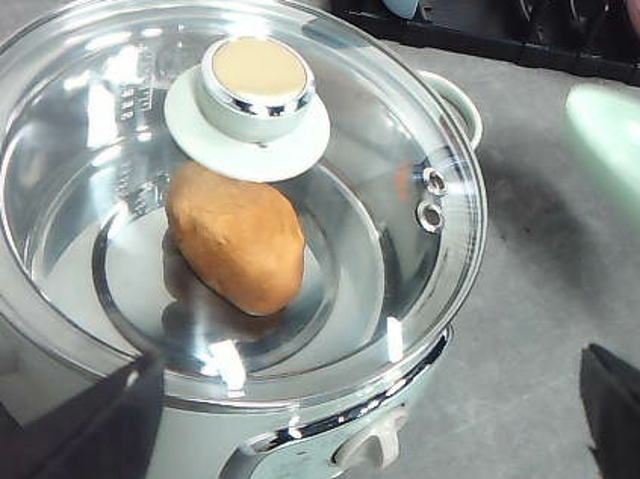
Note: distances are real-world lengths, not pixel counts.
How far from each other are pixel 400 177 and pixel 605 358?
0.922 feet

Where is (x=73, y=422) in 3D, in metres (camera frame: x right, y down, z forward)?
(-0.034, 0.026, 0.102)

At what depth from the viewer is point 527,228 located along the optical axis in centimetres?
53.2

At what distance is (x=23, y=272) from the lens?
0.282 metres

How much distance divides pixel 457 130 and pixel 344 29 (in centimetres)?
9.0

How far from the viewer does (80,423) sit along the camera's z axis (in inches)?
4.00

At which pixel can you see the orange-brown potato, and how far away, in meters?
[238, 236], 0.343 meters

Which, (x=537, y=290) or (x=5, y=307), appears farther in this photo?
(x=537, y=290)

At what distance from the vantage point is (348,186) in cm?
44.2

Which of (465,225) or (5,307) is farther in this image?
(465,225)

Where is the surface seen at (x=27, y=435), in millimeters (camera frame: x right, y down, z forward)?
(-39, 26, 99)

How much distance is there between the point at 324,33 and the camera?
39.6 cm

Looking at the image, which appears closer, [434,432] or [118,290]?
[118,290]

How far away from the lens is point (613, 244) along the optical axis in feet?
1.782

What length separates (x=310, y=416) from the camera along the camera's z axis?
0.907 feet

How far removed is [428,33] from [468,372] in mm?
325

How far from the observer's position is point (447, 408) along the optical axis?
43.5 centimetres

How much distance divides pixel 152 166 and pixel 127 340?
0.106m
